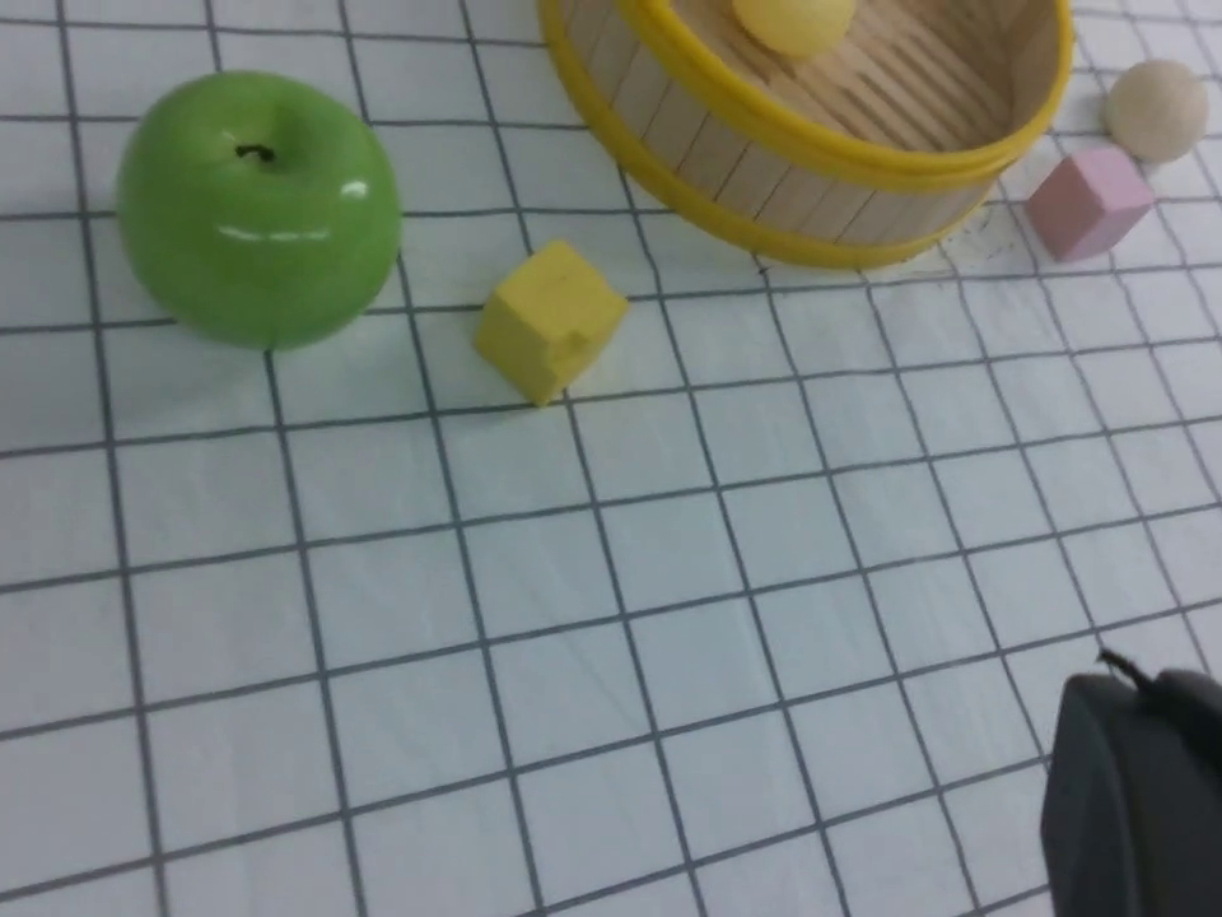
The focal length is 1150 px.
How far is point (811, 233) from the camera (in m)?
0.459
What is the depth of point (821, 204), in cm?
44.2
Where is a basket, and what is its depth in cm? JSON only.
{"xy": [808, 159], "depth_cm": 42.2}
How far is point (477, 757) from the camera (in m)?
0.349
